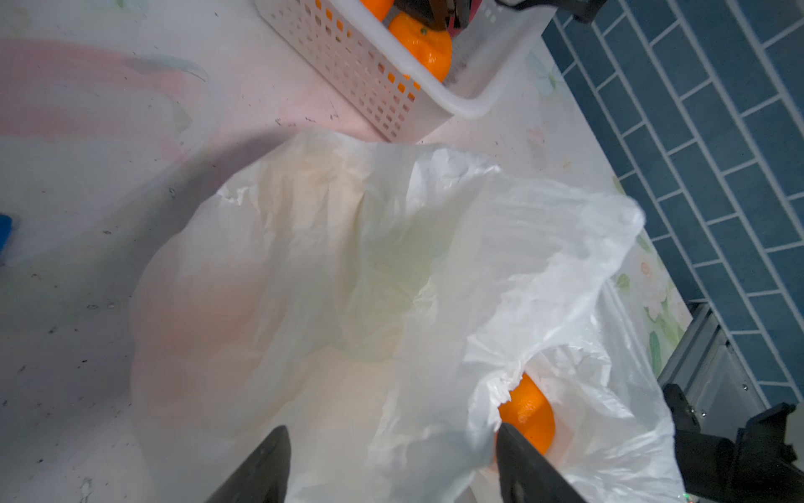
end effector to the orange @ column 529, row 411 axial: 84 millimeters
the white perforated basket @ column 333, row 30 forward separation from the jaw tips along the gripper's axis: 219 millimeters
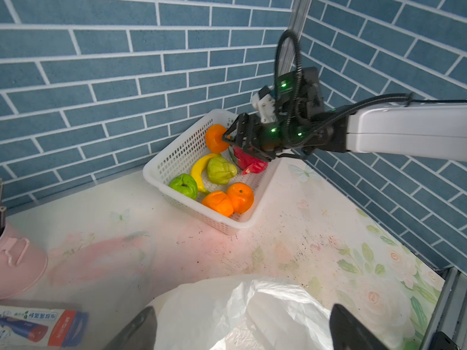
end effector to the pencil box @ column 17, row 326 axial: 130 millimeters
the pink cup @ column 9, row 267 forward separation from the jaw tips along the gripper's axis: 170 millimeters
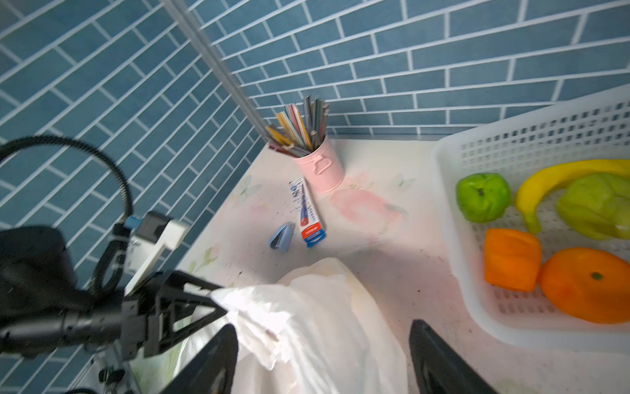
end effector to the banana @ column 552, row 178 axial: 239 millimeters
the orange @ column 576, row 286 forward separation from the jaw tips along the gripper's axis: 108 millimeters
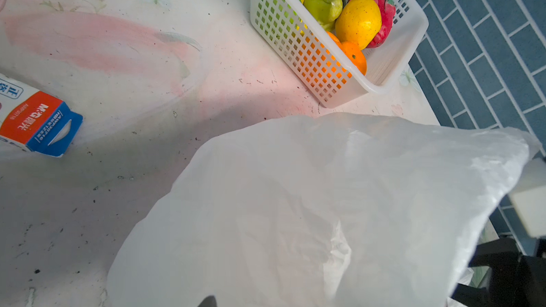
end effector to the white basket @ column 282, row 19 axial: 310 millimeters
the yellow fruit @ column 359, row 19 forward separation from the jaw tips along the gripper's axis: 371 millimeters
